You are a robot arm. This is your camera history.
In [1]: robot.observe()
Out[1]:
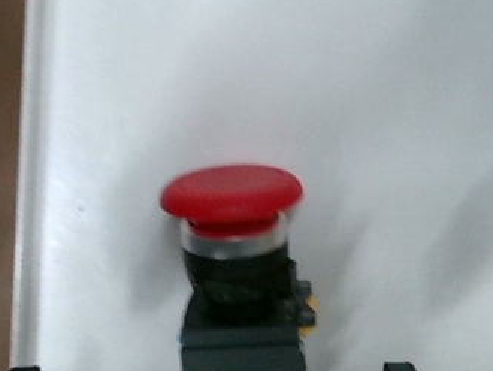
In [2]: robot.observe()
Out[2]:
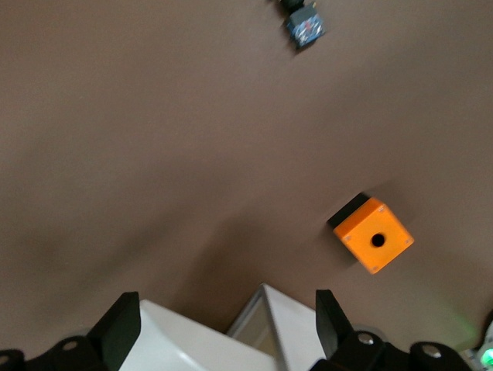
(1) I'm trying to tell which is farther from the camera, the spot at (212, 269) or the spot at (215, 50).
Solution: spot at (212, 269)
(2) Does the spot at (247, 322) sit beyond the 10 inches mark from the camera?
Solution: yes
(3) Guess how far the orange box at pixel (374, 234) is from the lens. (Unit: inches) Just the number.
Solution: 16.0
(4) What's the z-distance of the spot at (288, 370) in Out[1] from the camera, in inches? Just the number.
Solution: 9.8
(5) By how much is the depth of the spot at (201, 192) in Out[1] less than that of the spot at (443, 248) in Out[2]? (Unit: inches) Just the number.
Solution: 9.6
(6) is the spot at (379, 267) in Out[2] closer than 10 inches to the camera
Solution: no
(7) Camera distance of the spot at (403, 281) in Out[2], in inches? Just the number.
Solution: 19.8
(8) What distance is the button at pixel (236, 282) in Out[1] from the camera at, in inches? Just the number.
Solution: 9.9
